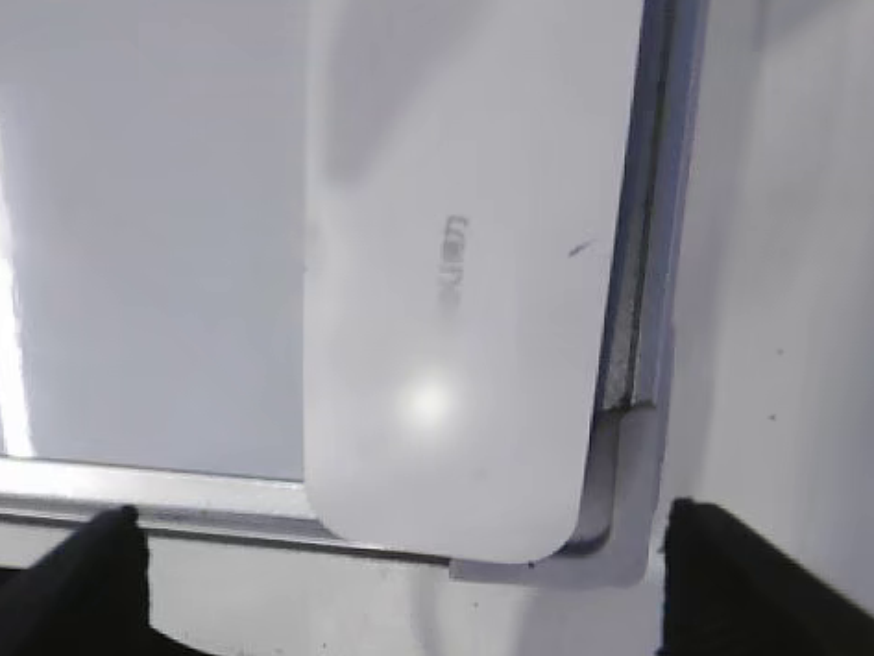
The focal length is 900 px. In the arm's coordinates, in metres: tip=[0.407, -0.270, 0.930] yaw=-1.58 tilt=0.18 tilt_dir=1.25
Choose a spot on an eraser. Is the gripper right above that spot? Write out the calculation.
Eraser: at (462, 239)
Where the gripper would land: (449, 377)
Offset right in the image ≈ 0.002 m
Offset up in the image ≈ 0.029 m
Image right, in the arm's axes = (cos(yaw), sin(yaw)) = (cos(-1.58), sin(-1.58)) = (-0.009, -1.000)
Image up, in the arm's axes = (-sin(yaw), cos(yaw)) = (1.000, -0.009)
Move = offset right × image right + offset up × image up = 0.002 × (-0.009, -1.000) + 0.029 × (1.000, -0.009) = (0.029, -0.002) m
Goal = tip + move = (0.407, -0.270) + (0.029, -0.002) = (0.436, -0.272) m
Distance to move = √(0.029² + (-0.002)²) = 0.029 m
Lined up (within 0.02 m)? 0.029 ≥ 0.02, so no
